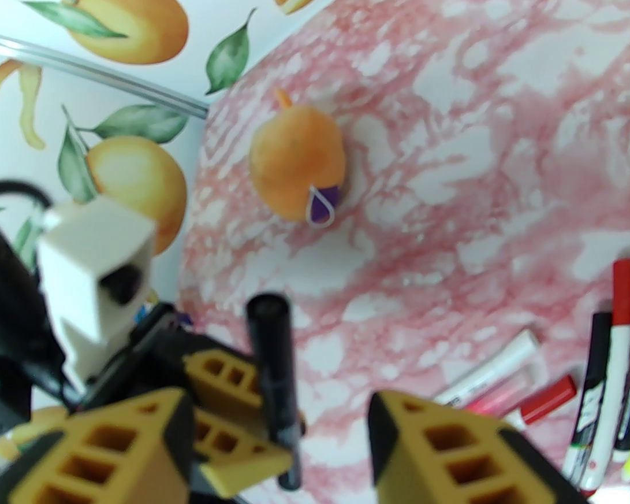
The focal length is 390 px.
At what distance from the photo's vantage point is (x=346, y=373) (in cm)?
34.0

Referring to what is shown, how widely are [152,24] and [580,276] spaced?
2.424 feet

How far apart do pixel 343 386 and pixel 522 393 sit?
6.71 inches

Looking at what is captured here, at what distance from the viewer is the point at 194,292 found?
2.132 feet

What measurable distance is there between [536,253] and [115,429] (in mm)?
250

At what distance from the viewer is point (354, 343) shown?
0.341 metres

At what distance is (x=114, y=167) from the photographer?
734mm

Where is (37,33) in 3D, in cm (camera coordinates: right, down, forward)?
(-57.7, -45.2, 54.1)

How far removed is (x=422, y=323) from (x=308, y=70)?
0.382 m

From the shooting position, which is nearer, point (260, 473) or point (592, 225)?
point (260, 473)

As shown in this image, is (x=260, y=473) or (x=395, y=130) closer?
(x=260, y=473)

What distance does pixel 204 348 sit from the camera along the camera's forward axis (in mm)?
184

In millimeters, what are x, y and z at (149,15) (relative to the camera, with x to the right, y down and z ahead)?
(-293, -424, 549)

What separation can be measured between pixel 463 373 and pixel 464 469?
0.206m

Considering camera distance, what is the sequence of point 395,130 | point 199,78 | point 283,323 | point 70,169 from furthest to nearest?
point 199,78, point 70,169, point 395,130, point 283,323

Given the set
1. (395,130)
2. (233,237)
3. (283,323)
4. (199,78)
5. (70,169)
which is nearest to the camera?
(283,323)

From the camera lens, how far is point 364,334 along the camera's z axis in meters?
0.334

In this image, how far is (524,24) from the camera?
0.241 m

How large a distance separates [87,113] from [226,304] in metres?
0.547

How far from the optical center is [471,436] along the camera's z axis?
0.222ft

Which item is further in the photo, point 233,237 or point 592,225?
point 233,237

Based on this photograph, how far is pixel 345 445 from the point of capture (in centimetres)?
31.8

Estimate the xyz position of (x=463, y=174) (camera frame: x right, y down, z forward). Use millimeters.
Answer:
(118, -59, 283)
